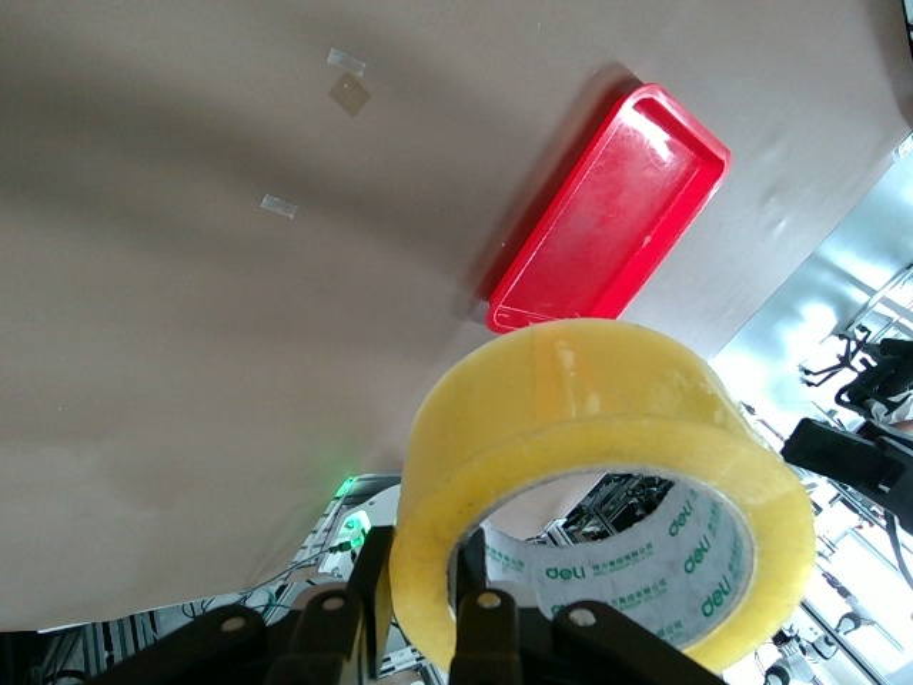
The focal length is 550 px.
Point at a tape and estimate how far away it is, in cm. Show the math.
Location: (559, 398)
Opposite edges: (401, 493), (805, 495)
Size in pixels = sqrt((805 - 401)^2 + (495 - 493)^2) = 404 px
Real size ≈ 9.4 cm
Depth = focal length * real size / size in pixels = 550 * 9.4 / 404 = 12.8 cm
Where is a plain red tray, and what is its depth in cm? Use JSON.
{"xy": [651, 167], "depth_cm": 70.3}
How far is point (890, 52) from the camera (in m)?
0.83
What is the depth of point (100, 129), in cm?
38.2
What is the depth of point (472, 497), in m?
0.12
